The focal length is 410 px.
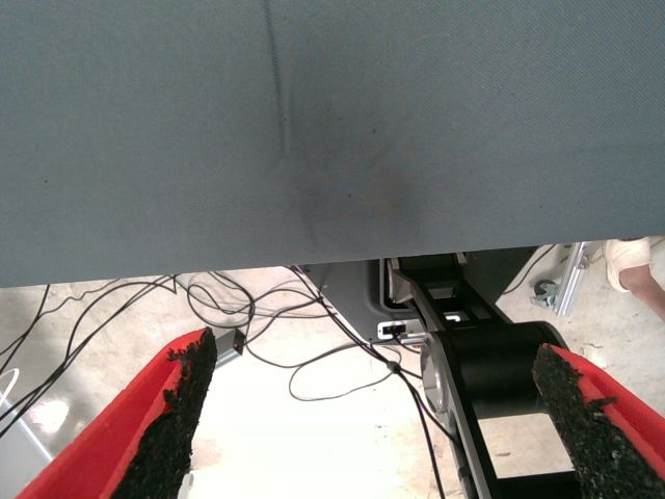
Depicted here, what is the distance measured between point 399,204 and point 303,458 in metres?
1.88

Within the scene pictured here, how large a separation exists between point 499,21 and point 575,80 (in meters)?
0.05

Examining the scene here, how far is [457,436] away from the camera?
0.48m

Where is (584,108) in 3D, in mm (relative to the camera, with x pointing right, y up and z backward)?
(128, 76, -208)

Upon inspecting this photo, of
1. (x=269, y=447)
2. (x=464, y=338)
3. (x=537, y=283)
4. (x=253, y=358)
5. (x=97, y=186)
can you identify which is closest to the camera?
(x=97, y=186)

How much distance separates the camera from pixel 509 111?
20.7 cm

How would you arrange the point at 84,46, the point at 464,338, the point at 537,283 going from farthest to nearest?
the point at 537,283
the point at 464,338
the point at 84,46

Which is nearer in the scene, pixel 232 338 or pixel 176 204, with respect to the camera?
pixel 176 204

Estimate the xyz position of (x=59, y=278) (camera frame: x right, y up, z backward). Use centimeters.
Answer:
(-16.9, -1.5, -24.2)

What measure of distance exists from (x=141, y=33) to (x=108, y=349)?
1.48m

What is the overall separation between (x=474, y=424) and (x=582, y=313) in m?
1.23

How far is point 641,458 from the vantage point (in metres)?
0.07

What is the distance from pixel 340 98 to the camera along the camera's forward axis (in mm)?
197

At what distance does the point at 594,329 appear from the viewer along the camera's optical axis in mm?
1492

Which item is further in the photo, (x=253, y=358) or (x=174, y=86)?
(x=253, y=358)

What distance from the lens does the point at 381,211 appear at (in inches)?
9.14

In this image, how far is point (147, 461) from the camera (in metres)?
0.07

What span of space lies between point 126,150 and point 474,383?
46.3 centimetres

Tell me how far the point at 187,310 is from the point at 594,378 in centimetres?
137.4

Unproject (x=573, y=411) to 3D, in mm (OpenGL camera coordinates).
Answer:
(48, -32, -82)

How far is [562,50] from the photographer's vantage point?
0.632 ft

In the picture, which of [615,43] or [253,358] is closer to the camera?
[615,43]

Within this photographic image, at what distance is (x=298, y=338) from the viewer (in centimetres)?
143.9
